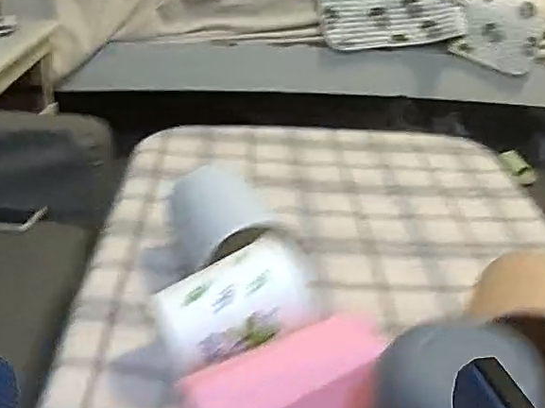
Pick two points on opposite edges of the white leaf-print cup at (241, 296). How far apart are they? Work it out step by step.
True span ≈ 8.8 cm
Opposite edges: (160, 332), (310, 267)
Span in pixels = √((310 − 160)² + (332 − 267)²) = 163 px
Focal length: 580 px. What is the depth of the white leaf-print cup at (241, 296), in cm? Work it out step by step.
Distance from the camera = focal length × true span ÷ span in pixels = 580 × 8.8 ÷ 163 = 31.3 cm
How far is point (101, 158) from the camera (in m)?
0.851
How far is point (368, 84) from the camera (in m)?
1.529
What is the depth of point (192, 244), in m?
0.369
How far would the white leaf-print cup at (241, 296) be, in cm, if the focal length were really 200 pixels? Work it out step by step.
Distance from the camera = focal length × true span ÷ span in pixels = 200 × 8.8 ÷ 163 = 10.8 cm
